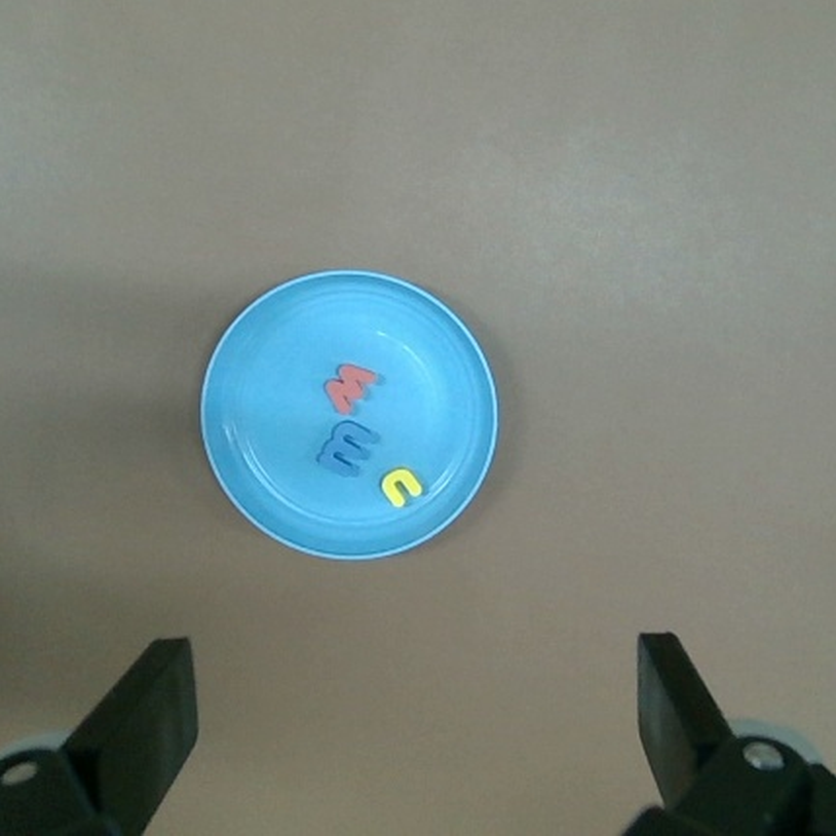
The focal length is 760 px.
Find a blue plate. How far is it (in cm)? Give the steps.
Location: (349, 412)
Endpoints: (201, 415), (495, 415)
Apparent size = 495 - 201 = 294 px
Actual size: about 19.8 cm
Distance = focal length * actual size / apparent size = 760 * 19.8 / 294 = 51.2 cm
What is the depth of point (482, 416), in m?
0.515
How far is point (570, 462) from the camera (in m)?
0.538
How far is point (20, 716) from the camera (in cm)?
55.6
